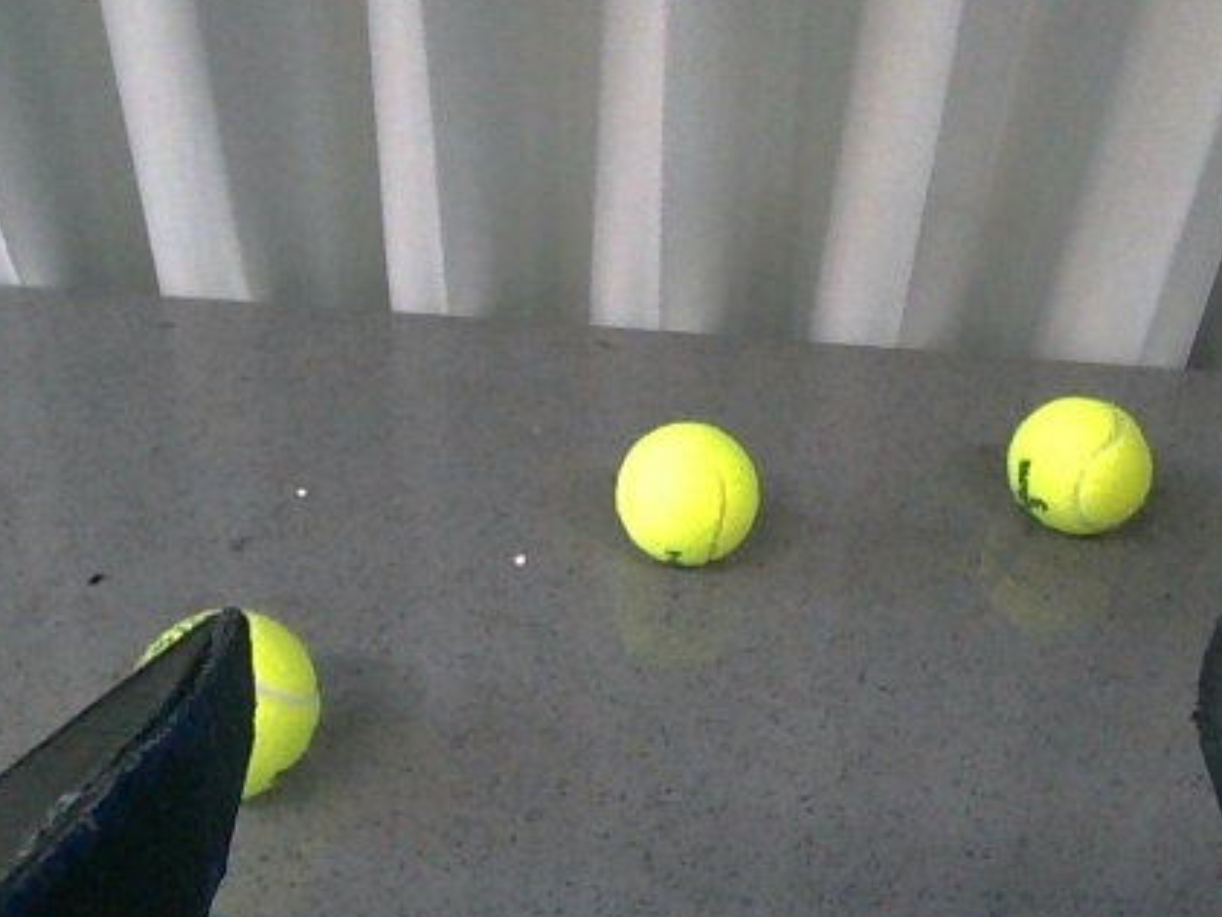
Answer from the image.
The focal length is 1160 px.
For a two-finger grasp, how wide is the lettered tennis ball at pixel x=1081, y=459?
2.7 inches
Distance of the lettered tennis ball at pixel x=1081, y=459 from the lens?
22.4 inches
